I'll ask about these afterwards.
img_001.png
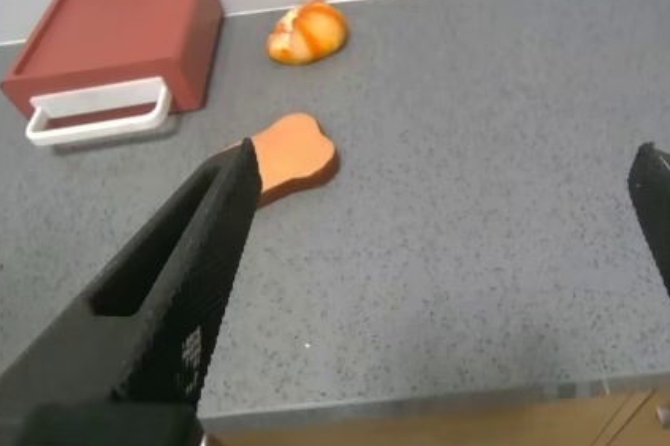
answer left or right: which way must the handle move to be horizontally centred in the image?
right
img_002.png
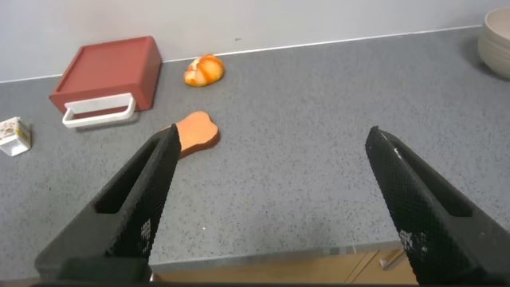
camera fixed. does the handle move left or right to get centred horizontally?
right
